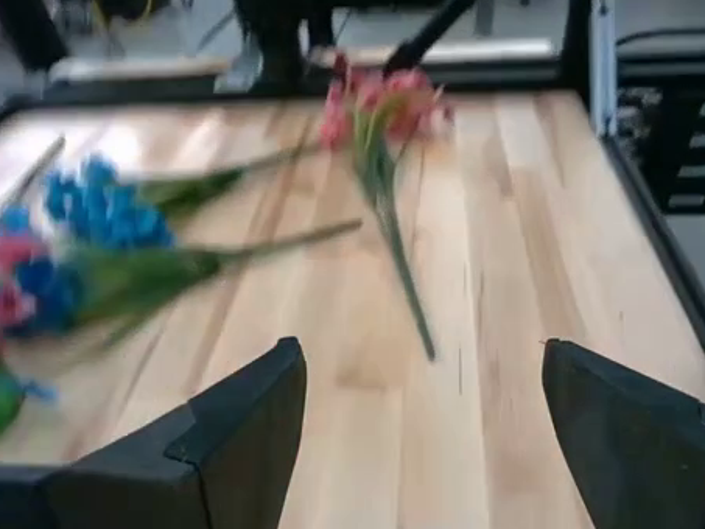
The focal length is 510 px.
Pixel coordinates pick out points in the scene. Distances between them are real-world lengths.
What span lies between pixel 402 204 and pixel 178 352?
224mm

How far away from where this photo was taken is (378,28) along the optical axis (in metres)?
0.88

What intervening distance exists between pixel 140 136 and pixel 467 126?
0.38m

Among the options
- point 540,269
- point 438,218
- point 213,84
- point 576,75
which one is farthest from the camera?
point 213,84

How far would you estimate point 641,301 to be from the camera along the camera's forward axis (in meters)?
0.34

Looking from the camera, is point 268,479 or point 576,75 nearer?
point 268,479

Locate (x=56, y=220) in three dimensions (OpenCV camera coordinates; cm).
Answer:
(-25.1, -3.8, 44.3)

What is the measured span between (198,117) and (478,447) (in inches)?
20.54

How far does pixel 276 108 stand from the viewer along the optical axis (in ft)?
2.06

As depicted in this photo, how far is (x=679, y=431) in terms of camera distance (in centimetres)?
6.3

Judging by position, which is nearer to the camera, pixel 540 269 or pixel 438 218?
pixel 540 269

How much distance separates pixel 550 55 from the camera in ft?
2.06

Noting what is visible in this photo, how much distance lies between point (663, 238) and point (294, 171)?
33.6 cm

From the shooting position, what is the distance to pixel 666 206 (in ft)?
2.14

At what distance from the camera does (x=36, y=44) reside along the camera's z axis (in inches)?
54.83

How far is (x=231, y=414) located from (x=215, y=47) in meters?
3.54

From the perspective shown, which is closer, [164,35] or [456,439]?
[456,439]

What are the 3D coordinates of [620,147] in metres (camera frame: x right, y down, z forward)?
(0.264, -0.116, 0.481)

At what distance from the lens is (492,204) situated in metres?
0.44

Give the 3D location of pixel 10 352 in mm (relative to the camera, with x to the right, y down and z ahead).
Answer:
(-240, 62, 365)

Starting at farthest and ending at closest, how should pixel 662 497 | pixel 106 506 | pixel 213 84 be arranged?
1. pixel 213 84
2. pixel 662 497
3. pixel 106 506

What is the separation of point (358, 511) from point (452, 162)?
34.4 cm

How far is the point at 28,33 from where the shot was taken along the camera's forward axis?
137.0 cm
